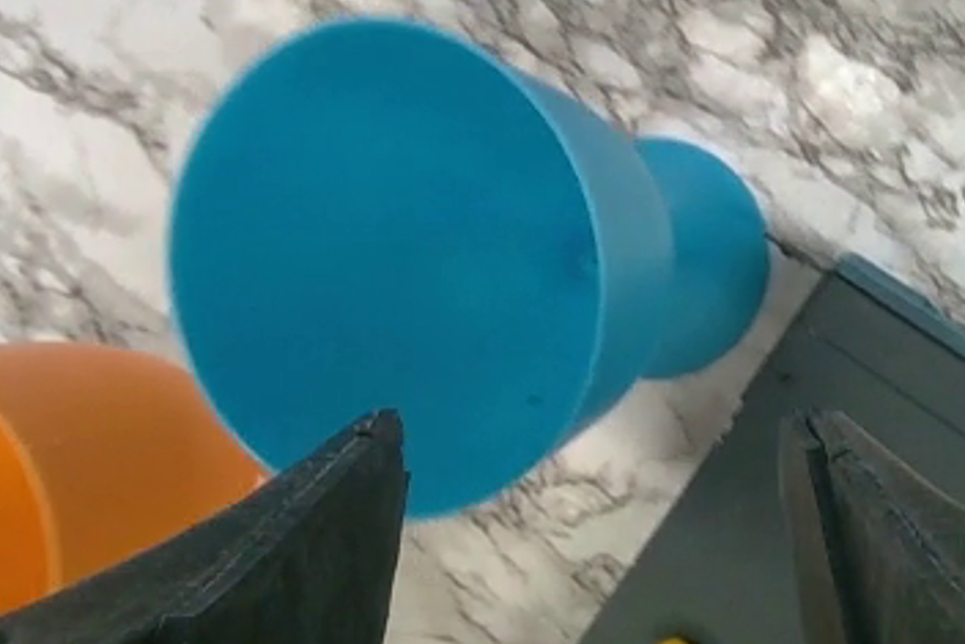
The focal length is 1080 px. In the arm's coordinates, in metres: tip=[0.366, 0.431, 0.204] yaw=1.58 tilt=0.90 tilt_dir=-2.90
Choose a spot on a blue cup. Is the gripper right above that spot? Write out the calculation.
Blue cup: at (423, 237)
Spot straight below the gripper: (775, 364)
Gap right in the image ≈ -0.062 m
Gap up in the image ≈ 0.033 m
Image right, in the arm's axes = (cos(yaw), sin(yaw)) = (cos(1.58), sin(1.58)) = (-0.009, 1.000)
Image up, in the arm's axes = (-sin(yaw), cos(yaw)) = (-1.000, -0.009)
Move = gap right × image right + gap up × image up = -0.062 × (-0.009, 1.000) + 0.033 × (-1.000, -0.009) = (-0.032, -0.062) m
Goal = tip + move = (0.366, 0.431) + (-0.032, -0.062) = (0.334, 0.369) m
Length of the move = √((-0.032)² + (-0.062)²) = 0.070 m
Lined up (within 0.02 m)? 0.070 ≥ 0.02, so no
